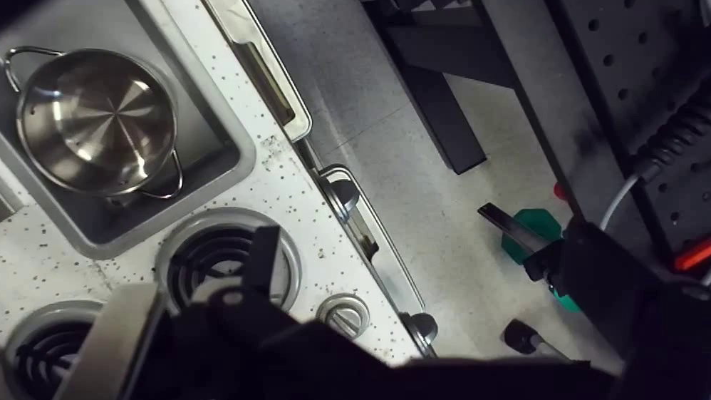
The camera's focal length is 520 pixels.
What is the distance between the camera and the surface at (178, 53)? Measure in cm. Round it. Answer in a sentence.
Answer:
The surface at (178, 53) sits 44 centimetres from the camera.
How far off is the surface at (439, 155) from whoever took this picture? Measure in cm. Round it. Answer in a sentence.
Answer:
The depth of the surface at (439, 155) is 124 centimetres.
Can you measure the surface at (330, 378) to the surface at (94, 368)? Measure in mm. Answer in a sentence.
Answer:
The surface at (330, 378) and the surface at (94, 368) sit about 42 millimetres from each other.
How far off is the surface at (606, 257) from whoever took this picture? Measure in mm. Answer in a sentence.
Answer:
Measured from the camera, the surface at (606, 257) is 140 millimetres away.
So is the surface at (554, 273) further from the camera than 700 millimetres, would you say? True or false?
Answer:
False
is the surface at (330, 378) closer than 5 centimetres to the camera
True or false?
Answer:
False
